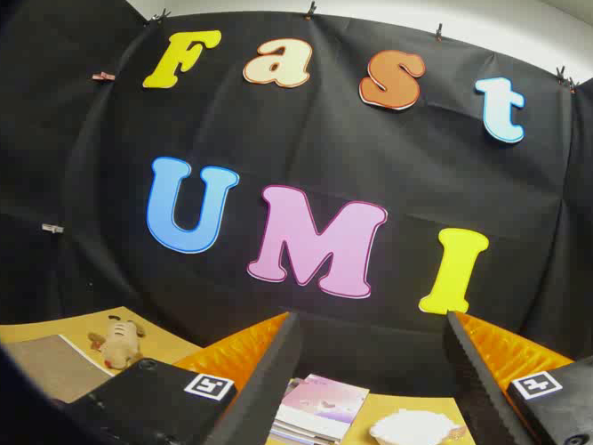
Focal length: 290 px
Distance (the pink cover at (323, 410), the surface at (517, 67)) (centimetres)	139.6
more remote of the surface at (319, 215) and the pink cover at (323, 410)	surface at (319, 215)
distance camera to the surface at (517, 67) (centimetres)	71.3
